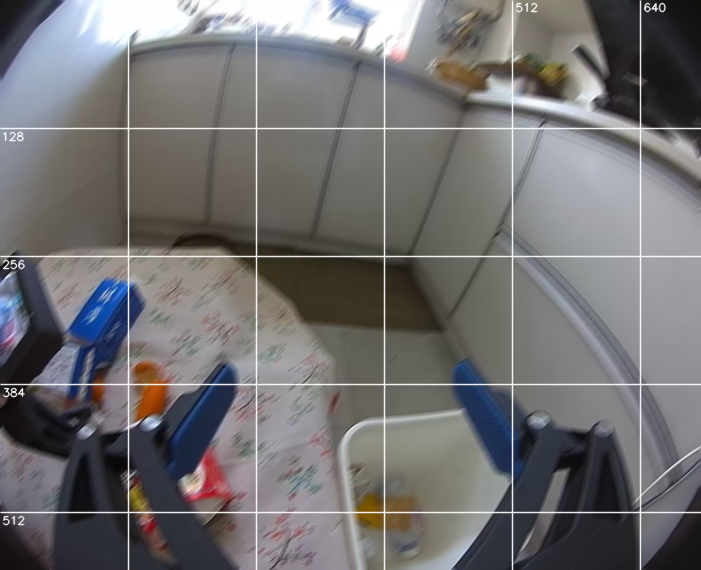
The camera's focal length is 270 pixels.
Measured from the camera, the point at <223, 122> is 671 millimeters away.
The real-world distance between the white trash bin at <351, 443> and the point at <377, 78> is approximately 918 millimeters.
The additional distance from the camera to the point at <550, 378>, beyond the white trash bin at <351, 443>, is 143 millimeters.
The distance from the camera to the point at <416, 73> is 630 millimeters.
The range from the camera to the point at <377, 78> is 649 millimeters.
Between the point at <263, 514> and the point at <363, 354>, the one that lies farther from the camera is the point at <363, 354>.
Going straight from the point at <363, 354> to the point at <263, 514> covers 549 millimeters.
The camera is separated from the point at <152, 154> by 669 millimeters.
